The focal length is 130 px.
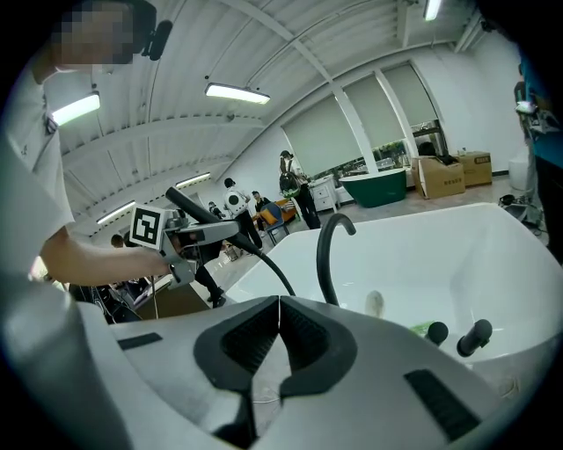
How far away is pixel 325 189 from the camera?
8.592 feet

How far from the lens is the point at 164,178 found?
8.170ft

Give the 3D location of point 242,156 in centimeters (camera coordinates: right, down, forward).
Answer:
(-125.4, -227.7, 378.0)

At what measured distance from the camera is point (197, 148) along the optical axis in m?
2.513

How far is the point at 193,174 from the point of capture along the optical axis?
10.957 feet

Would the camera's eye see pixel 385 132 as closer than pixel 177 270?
No

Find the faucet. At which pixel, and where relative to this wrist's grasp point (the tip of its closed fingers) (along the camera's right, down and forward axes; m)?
(324, 257), offset (0.074, -0.007, 0.098)

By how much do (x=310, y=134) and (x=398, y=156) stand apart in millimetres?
2007

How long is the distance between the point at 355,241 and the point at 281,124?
3.403m

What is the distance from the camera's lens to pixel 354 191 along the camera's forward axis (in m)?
2.171

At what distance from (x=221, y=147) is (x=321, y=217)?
125.68 inches

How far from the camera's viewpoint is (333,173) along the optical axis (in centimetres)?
294.8

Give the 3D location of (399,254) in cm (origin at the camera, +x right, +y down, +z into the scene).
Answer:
(66.1, 14.7, 59.8)

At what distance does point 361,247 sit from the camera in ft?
2.447

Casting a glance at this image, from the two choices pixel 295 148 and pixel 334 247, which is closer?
pixel 334 247

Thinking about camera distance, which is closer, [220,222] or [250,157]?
[220,222]

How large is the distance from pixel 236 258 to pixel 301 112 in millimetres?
3706

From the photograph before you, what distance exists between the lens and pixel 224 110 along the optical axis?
1.834 metres
